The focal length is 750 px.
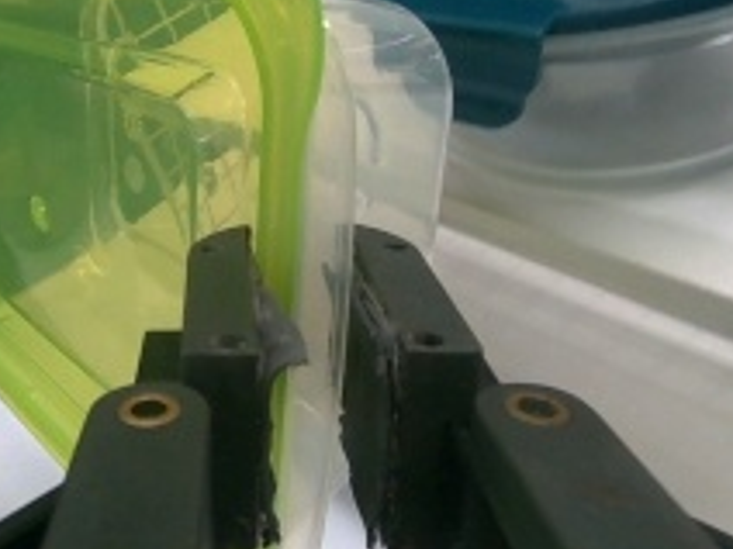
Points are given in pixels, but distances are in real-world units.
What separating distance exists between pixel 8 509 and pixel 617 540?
470mm

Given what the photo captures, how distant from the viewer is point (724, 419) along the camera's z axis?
388 mm

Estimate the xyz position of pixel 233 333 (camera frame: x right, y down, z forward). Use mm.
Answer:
(-14, 6, 76)

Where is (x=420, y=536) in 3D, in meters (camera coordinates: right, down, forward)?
(0.005, 0.027, 0.079)

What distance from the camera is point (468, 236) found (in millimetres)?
508

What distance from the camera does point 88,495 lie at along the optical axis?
0.181ft

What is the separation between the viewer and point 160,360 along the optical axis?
0.086 meters

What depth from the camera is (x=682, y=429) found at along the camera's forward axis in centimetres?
38.8

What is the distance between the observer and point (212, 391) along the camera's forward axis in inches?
2.87

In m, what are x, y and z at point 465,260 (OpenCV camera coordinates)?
(0.060, -0.009, 0.494)

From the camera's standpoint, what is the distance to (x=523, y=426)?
0.069 m

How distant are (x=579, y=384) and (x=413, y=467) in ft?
1.164

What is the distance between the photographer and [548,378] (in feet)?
1.382

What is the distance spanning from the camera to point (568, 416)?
0.236 ft
